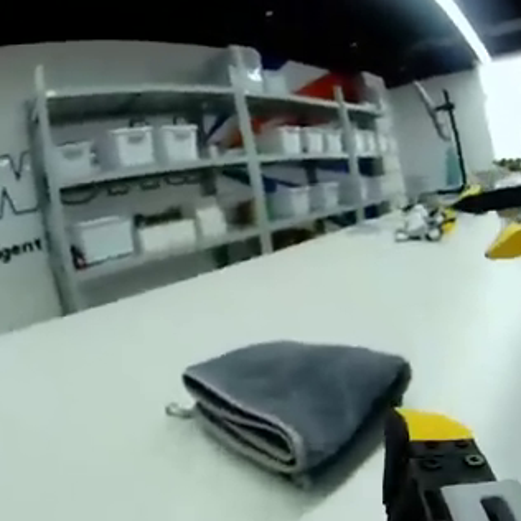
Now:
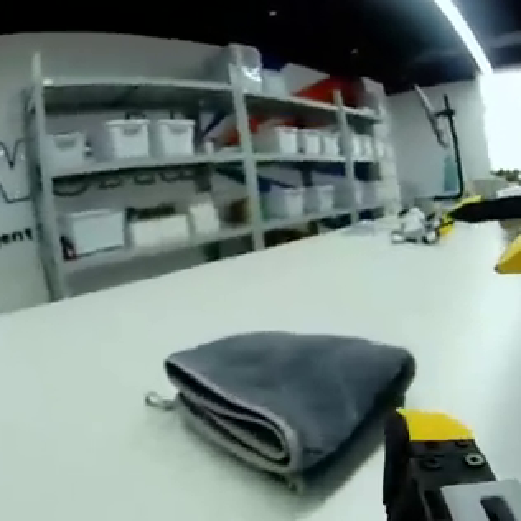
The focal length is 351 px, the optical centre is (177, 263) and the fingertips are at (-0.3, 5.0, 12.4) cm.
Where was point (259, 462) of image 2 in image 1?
[270, 464]
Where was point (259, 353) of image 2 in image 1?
[270, 364]
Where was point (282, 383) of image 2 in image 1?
[292, 389]
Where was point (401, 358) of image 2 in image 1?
[397, 366]
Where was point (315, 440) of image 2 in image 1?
[318, 443]
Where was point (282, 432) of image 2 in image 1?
[289, 437]
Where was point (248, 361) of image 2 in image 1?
[259, 373]
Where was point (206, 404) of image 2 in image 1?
[222, 413]
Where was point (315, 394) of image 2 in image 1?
[322, 399]
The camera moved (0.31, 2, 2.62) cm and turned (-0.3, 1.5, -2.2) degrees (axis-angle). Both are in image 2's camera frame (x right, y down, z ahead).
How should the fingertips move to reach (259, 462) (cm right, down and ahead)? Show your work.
Same point in image 1: (270, 464)
Lens distortion: too large to triangulate
Depth by eye: about 21.9 cm
Right of the camera: about 6.0 cm
Down from the camera: about 14.4 cm
Offset = (right, down, depth) - fingertips = (6.0, 14.4, 21.9) - (-0.3, 5.0, 12.4) = (6.3, 9.4, 9.5) cm
If I closed now, would that point be between the fingertips? no
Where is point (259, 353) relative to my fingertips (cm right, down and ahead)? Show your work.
Same point in image 1: (270, 364)
Lens distortion: too large to triangulate
Depth by eye: about 31.8 cm
Right of the camera: about 7.8 cm
Down from the camera: about 8.6 cm
Offset = (right, down, depth) - fingertips = (7.8, 8.6, 31.8) - (-0.3, 5.0, 12.4) = (8.1, 3.6, 19.4) cm
If I closed now, would that point be between the fingertips? no
